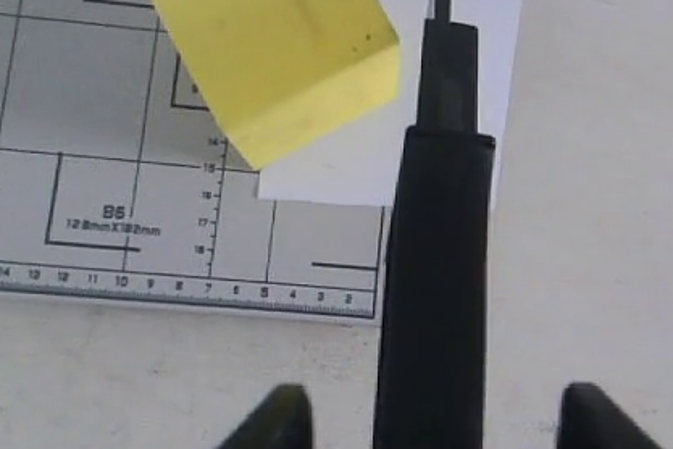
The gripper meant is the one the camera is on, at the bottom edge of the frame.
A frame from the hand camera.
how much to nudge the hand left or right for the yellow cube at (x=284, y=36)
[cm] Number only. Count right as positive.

-4.5

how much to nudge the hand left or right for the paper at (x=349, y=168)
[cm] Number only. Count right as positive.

-3.2

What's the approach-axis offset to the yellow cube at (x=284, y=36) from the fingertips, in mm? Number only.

144

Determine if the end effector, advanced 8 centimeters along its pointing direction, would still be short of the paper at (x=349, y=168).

Yes

